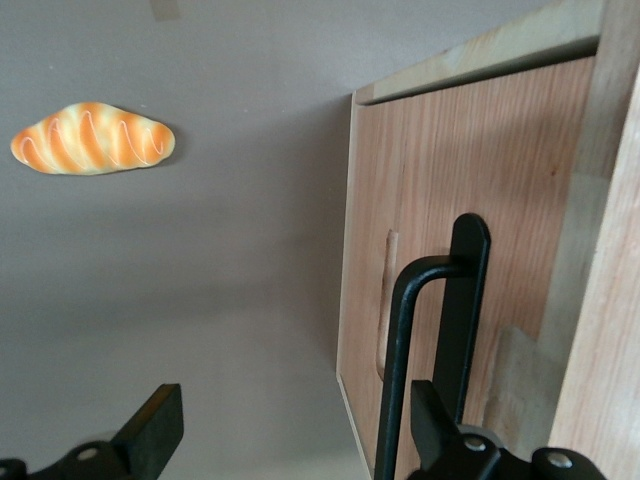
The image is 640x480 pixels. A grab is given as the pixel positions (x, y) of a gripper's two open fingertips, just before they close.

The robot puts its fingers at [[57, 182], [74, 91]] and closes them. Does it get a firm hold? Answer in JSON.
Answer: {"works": true}

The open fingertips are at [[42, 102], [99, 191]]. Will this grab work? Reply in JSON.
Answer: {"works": true}

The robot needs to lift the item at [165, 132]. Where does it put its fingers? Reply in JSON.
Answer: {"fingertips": [[90, 91], [109, 184]]}

